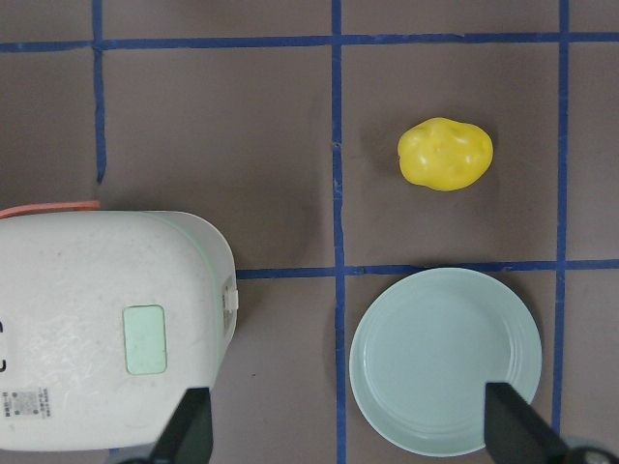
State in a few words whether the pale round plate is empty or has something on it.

It's empty.

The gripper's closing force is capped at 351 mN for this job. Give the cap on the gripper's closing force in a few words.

351 mN

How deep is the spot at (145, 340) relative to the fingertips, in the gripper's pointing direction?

That'd be 5.1 inches.

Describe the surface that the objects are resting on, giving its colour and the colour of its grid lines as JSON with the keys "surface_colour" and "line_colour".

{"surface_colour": "greyish brown", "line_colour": "blue"}

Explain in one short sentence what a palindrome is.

A palindrome is a word or phrase that reads the same forwards and backwards.

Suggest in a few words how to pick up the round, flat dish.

Grip it gently by the rim.

